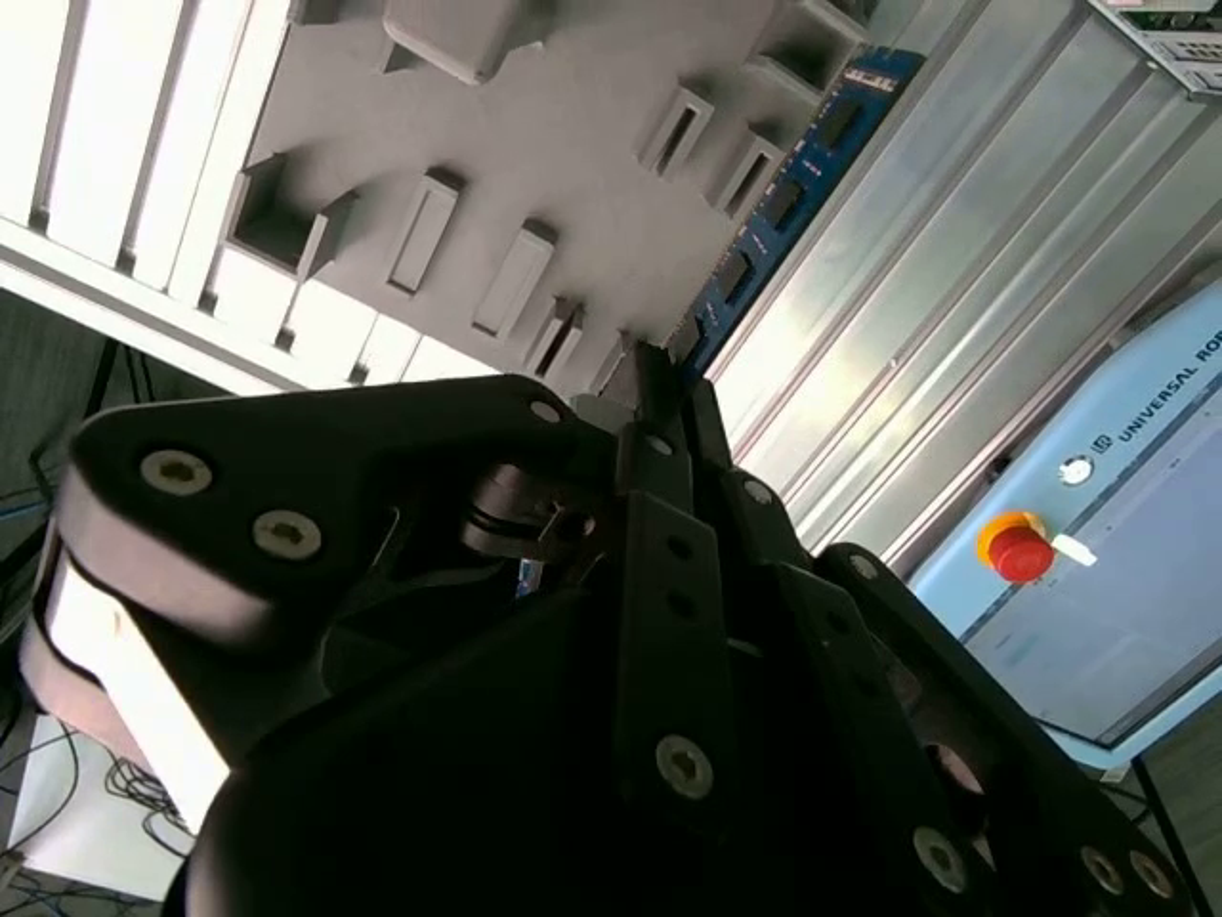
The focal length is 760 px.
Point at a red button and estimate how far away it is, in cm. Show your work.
Position in the image: (1020, 554)
Endpoints: (999, 534), (1041, 576)
Apparent size = √((1041 - 999)² + (576 - 534)²) = 59 px
True size ≈ 2.9 cm
Depth = focal length · true size / apparent size = 760 · 2.9 / 59 = 37.4 cm
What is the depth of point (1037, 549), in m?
0.381
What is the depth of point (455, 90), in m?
0.316
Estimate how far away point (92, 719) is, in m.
0.086
